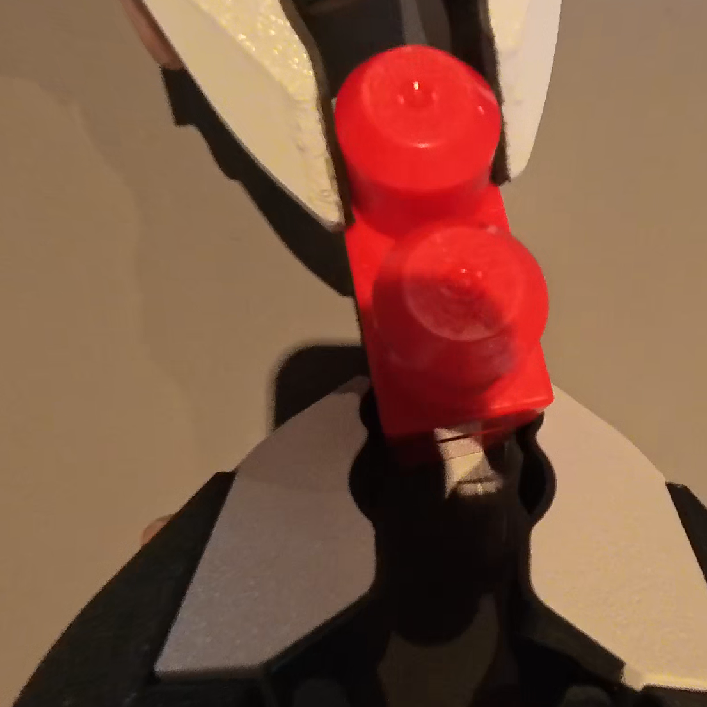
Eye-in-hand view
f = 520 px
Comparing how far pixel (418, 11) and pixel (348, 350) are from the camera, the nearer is pixel (348, 350).
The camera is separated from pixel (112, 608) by 7.2 cm.
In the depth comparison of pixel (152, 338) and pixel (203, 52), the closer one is pixel (203, 52).
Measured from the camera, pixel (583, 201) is 16.1 cm away.
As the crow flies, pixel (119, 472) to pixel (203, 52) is 10.6 cm.
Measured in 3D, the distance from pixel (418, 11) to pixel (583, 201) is 8.8 cm.
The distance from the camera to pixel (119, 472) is 15.1 cm.
